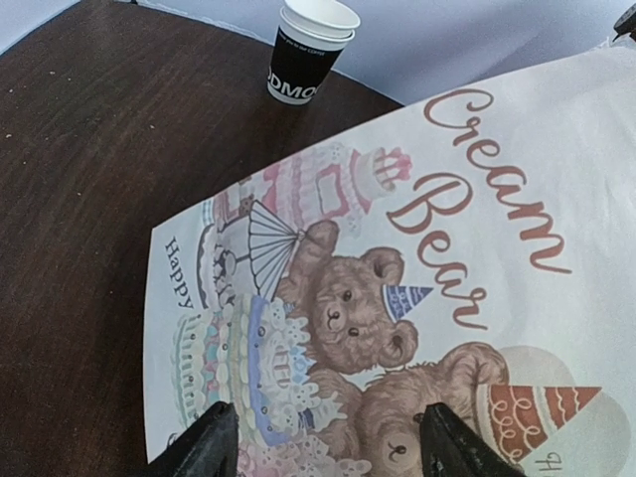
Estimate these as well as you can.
<question>Which is nearest the camera out of pixel (298,62) and pixel (426,402)?
[1] pixel (298,62)
[2] pixel (426,402)</question>
<answer>[2]</answer>
<question>Tell me if pixel (498,310) is nearer to the camera than 0.05 m.
[1] No
[2] Yes</question>
<answer>[1]</answer>
<question>Estimate the camera's range to pixel (231,122).
[1] 0.345 m
[2] 0.203 m</question>
<answer>[1]</answer>
<question>Work out how far pixel (137,175) is from the camera's viewpoint.
[1] 0.567 m
[2] 0.275 m
[3] 2.411 m
[4] 1.170 m</question>
<answer>[2]</answer>
<question>Tell me how far into the scene pixel (213,407) sits, measured from the camera.
[1] 0.086 m
[2] 0.178 m</question>
<answer>[1]</answer>
<question>pixel (450,441) further than 0.03 m from cam
[1] Yes
[2] No</question>
<answer>[1]</answer>
